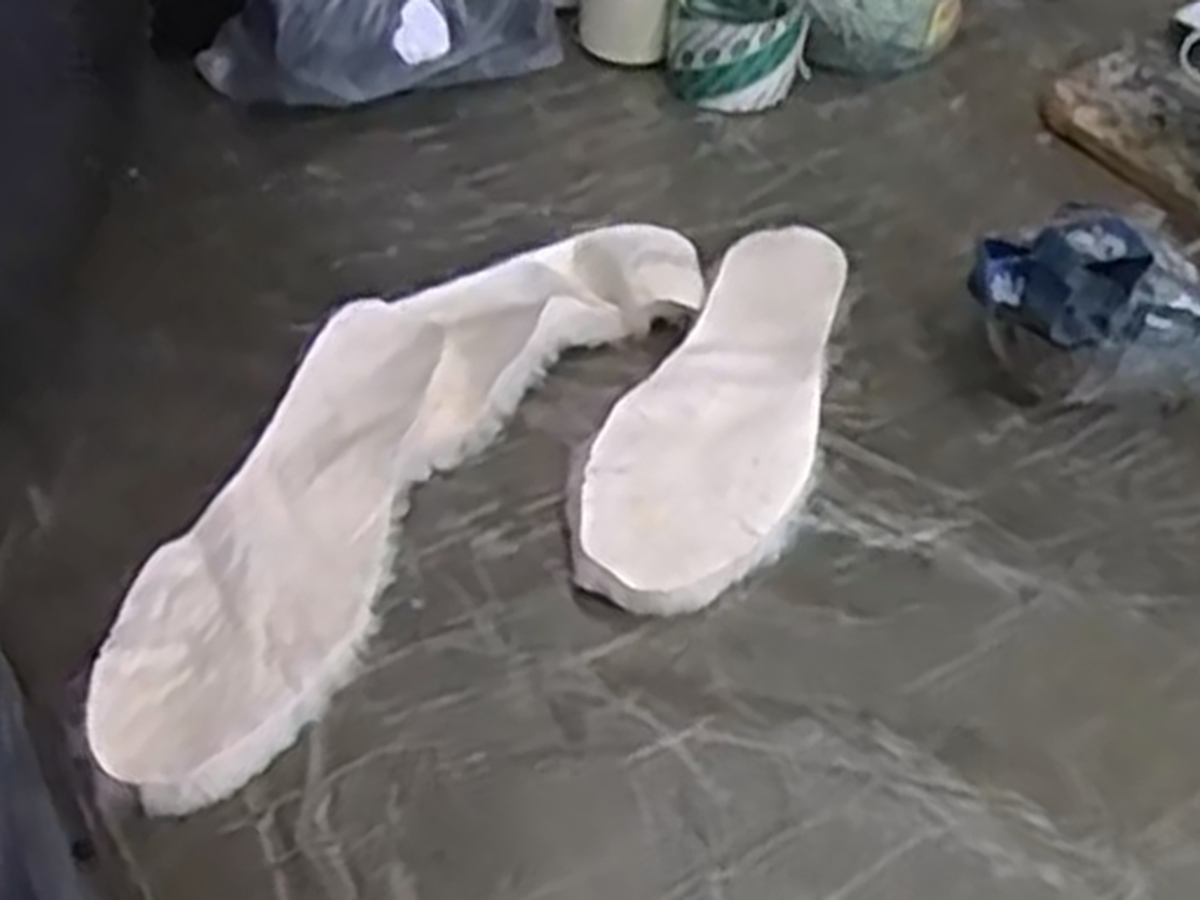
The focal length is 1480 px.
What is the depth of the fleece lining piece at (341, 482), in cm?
68.5
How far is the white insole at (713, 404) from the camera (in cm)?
71.7
